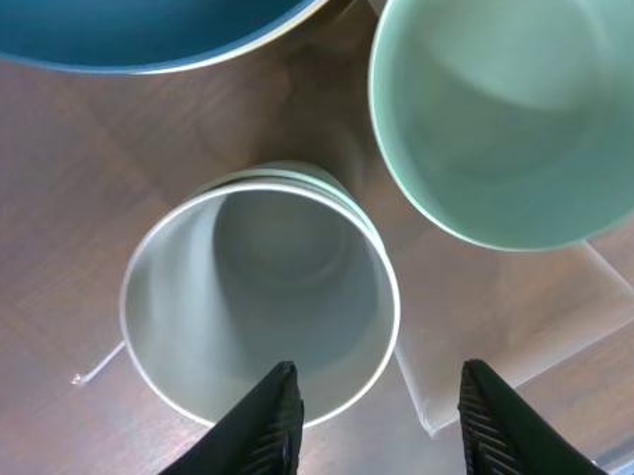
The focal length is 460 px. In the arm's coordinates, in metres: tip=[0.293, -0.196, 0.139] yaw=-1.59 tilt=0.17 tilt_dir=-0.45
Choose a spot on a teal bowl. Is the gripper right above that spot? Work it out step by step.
Teal bowl: at (541, 75)
Spot straight below the gripper: (363, 203)
Gap right in the picture ≈ 0.087 m
Gap up in the picture ≈ 0.065 m
Picture right, in the arm's axes = (cos(yaw), sin(yaw)) = (cos(-1.59), sin(-1.59)) = (-0.019, -1.000)
Picture up, in the arm's axes = (-sin(yaw), cos(yaw)) = (1.000, -0.019)
Move = gap right * picture right + gap up * picture up = 0.087 * (-0.019, -1.000) + 0.065 * (1.000, -0.019) = (0.063, -0.088) m
Target = tip + move = (0.293, -0.196) + (0.063, -0.088) = (0.356, -0.284) m
Length of the move = sqrt(0.063^2 + (-0.088)^2) = 0.108 m
Lined up (within 0.02 m)? 0.108 >= 0.02, so no
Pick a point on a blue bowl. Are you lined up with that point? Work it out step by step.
Blue bowl: at (97, 20)
Spot straight below the gripper: (363, 203)
Gap right in the picture ≈ -0.094 m
Gap up in the picture ≈ 0.080 m
Picture right, in the arm's axes = (cos(yaw), sin(yaw)) = (cos(-1.59), sin(-1.59)) = (-0.019, -1.000)
Picture up, in the arm's axes = (-sin(yaw), cos(yaw)) = (1.000, -0.019)
Move = gap right * picture right + gap up * picture up = -0.094 * (-0.019, -1.000) + 0.080 * (1.000, -0.019) = (0.082, 0.092) m
Target = tip + move = (0.293, -0.196) + (0.082, 0.092) = (0.375, -0.104) m
Length of the move = sqrt(0.082^2 + 0.092^2) = 0.123 m
Lined up (within 0.02 m)? 0.123 >= 0.02, so no
